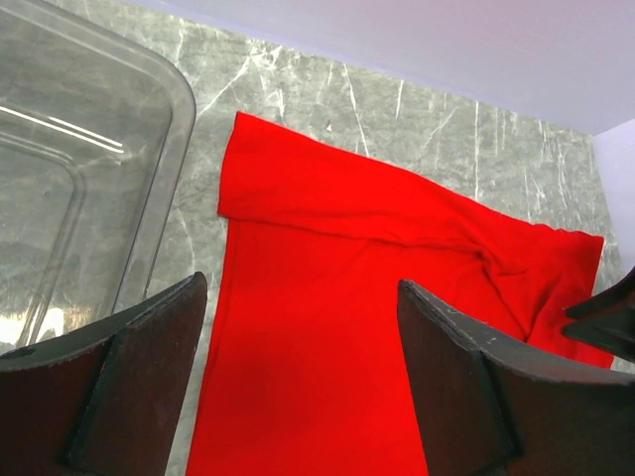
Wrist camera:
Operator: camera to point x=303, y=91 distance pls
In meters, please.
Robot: 0.436 m
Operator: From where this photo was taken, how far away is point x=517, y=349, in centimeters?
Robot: 8.2 cm
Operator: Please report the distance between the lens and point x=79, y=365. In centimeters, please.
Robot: 7.2 cm
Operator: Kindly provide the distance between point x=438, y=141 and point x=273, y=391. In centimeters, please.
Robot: 38.5 cm
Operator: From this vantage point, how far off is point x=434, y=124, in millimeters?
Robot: 531 mm
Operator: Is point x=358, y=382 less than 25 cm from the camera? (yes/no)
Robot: no
